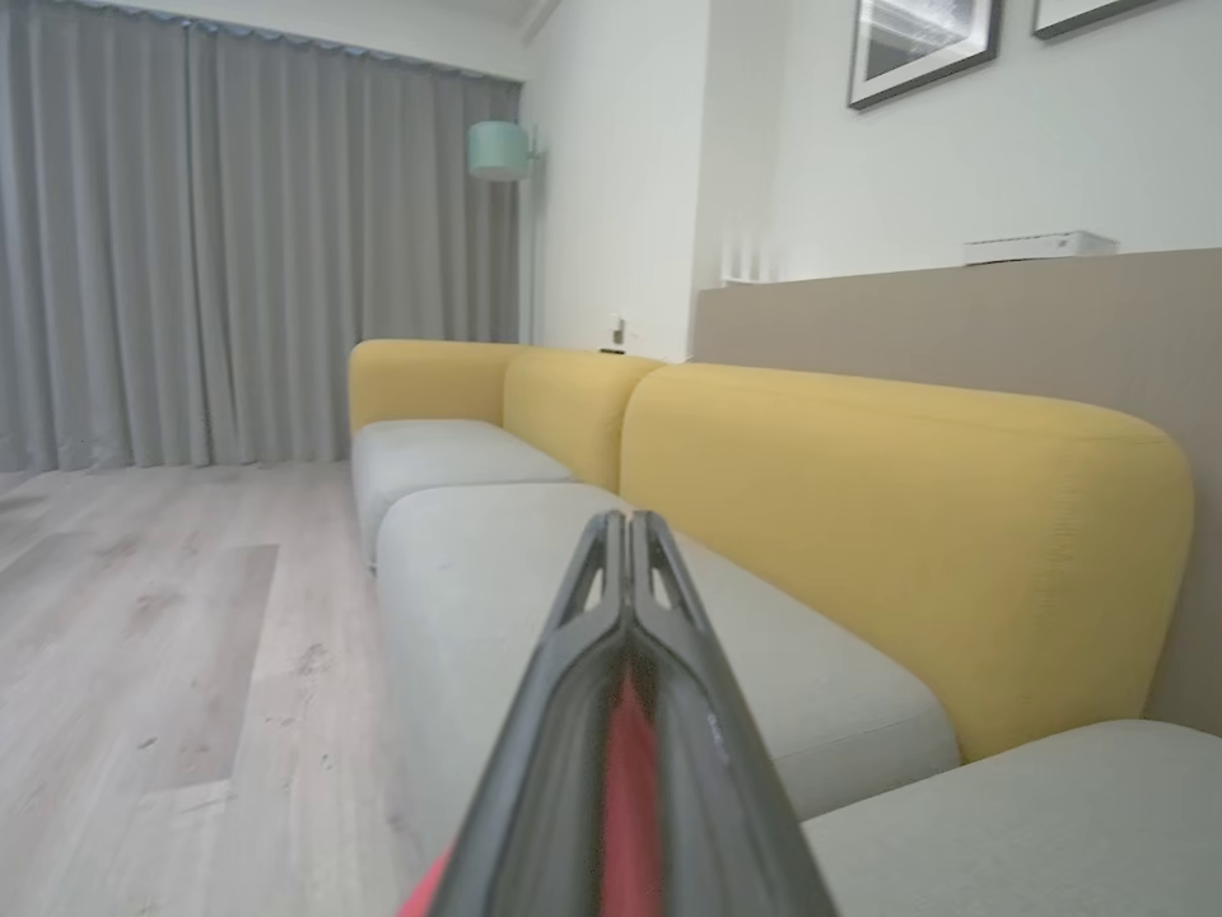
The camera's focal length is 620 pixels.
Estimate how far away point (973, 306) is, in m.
1.06
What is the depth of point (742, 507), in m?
1.16
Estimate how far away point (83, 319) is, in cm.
265.8
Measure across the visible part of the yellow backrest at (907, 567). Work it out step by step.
Real span ≈ 70.7 cm
Edge pixels: (708, 546), (1175, 597)
Span in pixels = sqrt((1175 - 708)^2 + (597 - 546)^2) = 470 px
